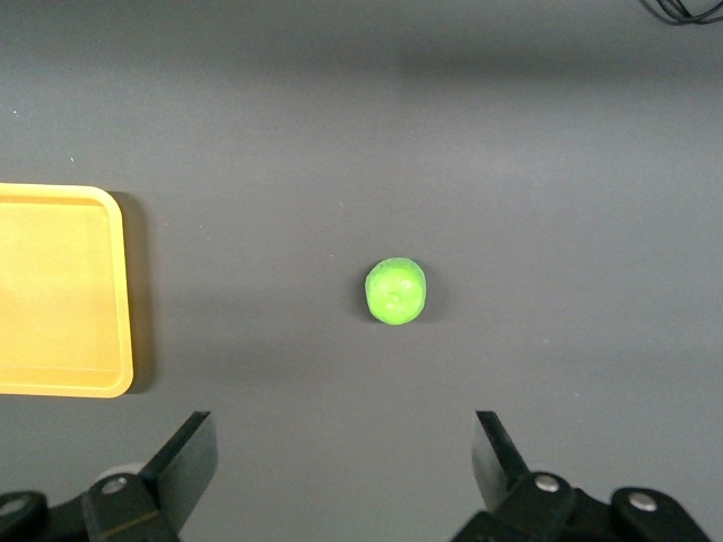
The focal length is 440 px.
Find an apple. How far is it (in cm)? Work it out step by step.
Pixel: (395, 289)
Edge pixels: (395, 258), (395, 325)
Size in pixels = 325 - 258 = 67 px
Physical size: about 7.7 cm
Depth = focal length * physical size / size in pixels = 440 * 7.7 / 67 = 50.6 cm
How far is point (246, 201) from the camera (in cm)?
52.9
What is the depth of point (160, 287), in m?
0.55
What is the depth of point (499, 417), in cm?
57.5
